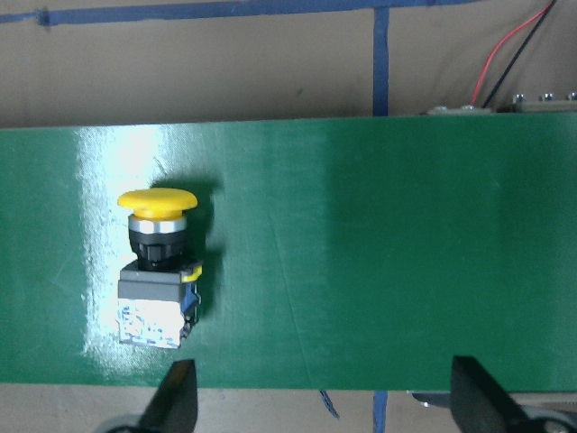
Prompt: How far is the fingertip position from the yellow-capped button located at (156,261)? Report lengths in centimeters.
Response: About 10.3 cm.

